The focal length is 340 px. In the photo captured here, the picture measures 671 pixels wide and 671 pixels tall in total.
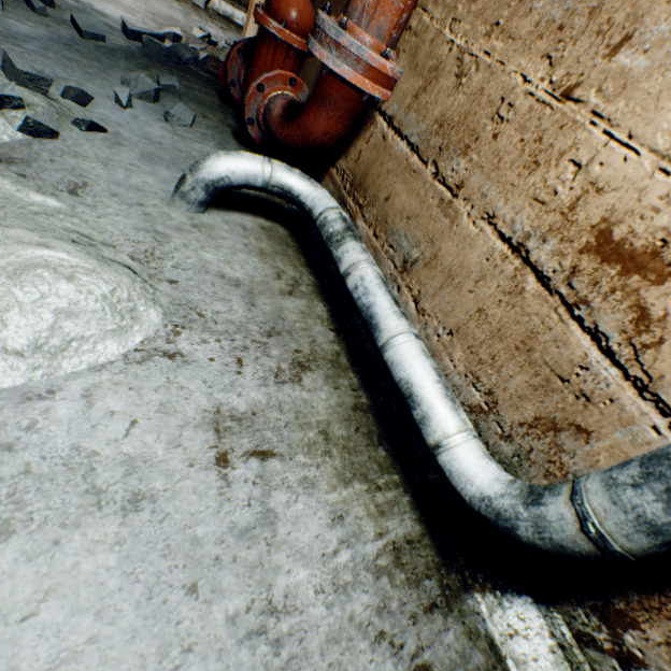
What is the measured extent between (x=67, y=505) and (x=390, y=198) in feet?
4.24

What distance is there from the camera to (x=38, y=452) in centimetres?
69

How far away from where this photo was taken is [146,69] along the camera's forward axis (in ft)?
6.87

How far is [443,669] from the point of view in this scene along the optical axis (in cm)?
78

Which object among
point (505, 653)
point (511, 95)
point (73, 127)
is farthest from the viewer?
point (73, 127)

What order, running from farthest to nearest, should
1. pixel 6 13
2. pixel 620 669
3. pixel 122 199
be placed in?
pixel 6 13 → pixel 122 199 → pixel 620 669

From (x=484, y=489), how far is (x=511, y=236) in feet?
2.14

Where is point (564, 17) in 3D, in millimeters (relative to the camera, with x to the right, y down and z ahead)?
(549, -763, 829)

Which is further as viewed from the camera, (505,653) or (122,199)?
(122,199)

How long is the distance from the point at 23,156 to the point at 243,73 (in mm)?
1408

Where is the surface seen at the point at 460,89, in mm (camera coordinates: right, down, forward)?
(387, -758, 1064)

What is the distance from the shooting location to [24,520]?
62 centimetres

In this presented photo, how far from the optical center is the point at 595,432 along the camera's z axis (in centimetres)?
76

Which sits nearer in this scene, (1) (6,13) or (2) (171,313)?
(2) (171,313)

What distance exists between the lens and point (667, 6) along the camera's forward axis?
0.68 metres

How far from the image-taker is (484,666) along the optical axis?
827 mm

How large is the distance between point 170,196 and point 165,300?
1.97ft

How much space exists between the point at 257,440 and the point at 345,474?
27cm

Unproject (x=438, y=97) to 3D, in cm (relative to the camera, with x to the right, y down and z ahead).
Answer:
(34, -78, 113)

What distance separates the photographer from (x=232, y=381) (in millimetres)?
1004

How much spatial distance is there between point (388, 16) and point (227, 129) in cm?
125

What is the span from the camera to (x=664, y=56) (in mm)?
680

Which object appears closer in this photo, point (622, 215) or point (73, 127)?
point (622, 215)
